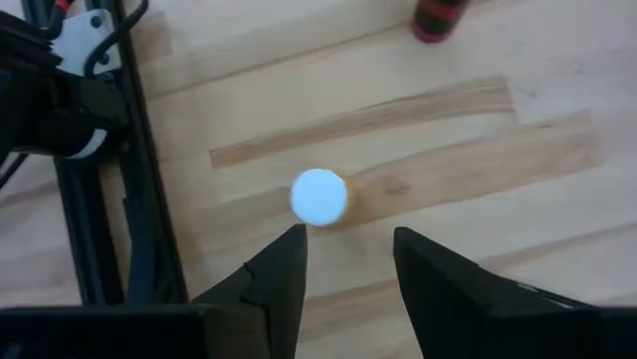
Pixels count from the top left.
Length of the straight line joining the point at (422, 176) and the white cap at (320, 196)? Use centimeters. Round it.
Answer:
about 12 centimeters
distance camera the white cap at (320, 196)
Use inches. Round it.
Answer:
about 6 inches
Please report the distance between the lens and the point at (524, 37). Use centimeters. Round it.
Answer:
about 24 centimeters
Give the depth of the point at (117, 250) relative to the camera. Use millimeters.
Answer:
about 261 millimeters
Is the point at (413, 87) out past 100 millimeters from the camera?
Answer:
yes
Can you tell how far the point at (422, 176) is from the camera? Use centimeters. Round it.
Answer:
about 24 centimeters
